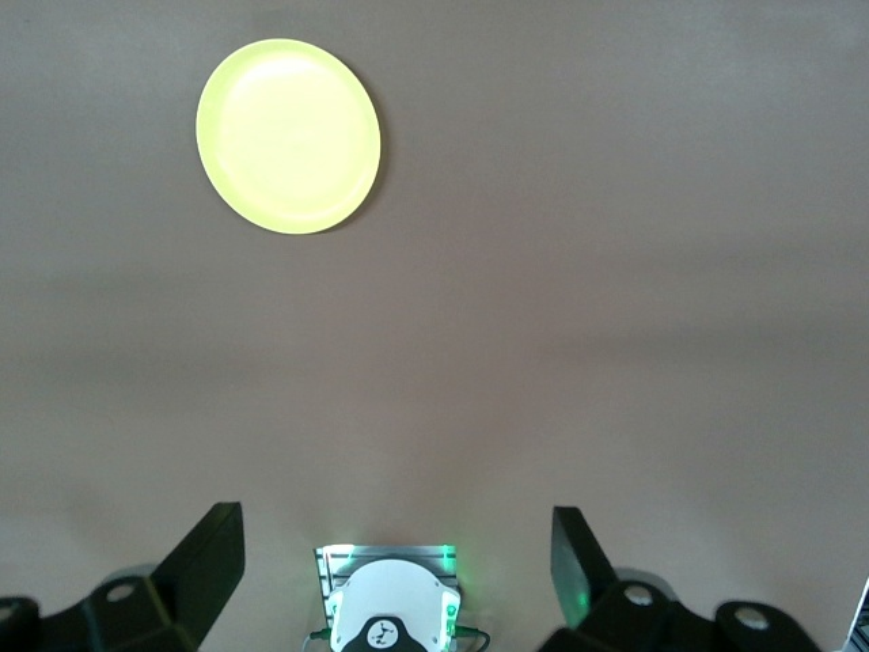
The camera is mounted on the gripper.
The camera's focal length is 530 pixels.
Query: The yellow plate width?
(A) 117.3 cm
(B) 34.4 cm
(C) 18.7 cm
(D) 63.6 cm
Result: (C) 18.7 cm
